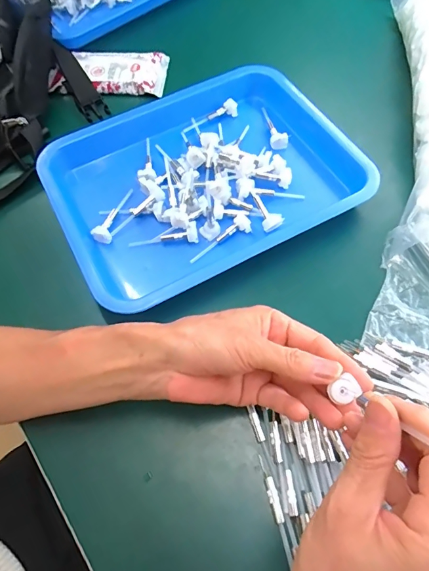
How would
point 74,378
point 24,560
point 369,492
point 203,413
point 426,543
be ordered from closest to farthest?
point 426,543
point 369,492
point 74,378
point 203,413
point 24,560

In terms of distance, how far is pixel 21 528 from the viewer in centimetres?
37.1

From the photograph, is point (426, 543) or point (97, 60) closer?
point (426, 543)

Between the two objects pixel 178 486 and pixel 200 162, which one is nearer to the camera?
pixel 178 486

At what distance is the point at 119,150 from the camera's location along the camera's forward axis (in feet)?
1.486

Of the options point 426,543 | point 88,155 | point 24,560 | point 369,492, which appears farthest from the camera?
point 88,155

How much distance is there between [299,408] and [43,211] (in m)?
0.352

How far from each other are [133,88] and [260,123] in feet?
0.525

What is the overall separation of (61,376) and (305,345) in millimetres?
167

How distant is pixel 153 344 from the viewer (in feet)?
0.879

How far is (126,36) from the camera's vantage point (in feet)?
1.883

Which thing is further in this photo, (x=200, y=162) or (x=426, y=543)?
(x=200, y=162)

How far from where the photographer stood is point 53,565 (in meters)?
0.367

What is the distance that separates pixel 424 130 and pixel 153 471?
0.399 meters

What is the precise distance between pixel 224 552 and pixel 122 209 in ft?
0.989

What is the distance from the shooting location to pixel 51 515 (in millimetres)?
378

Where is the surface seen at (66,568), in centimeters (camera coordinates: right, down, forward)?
(-13.2, 25.2, 36.9)

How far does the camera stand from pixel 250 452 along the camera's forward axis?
302mm

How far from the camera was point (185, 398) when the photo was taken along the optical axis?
0.278 meters

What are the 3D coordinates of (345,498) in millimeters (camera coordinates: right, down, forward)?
(62, 101, 196)

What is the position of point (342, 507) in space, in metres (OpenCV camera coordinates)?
(0.060, 0.104, 0.194)

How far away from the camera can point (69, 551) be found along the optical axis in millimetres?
373

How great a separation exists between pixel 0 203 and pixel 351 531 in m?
0.418
